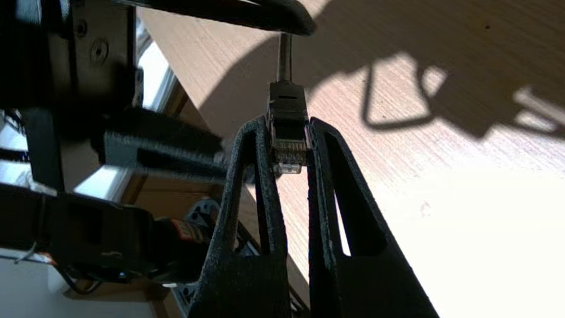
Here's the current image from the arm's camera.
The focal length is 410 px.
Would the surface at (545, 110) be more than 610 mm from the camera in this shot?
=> No.
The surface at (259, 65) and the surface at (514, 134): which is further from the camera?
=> The farther one is the surface at (259, 65).
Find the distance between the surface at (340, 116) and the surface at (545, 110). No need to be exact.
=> Roughly 147 mm in a straight line.
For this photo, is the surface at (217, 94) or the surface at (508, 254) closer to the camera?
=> The surface at (508, 254) is closer to the camera.
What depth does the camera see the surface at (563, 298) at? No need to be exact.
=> Approximately 230 mm.
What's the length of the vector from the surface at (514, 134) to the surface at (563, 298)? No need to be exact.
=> 93 mm
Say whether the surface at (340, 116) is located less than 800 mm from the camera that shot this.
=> Yes.
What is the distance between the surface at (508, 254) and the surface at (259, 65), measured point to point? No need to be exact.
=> It comes to 287 mm.
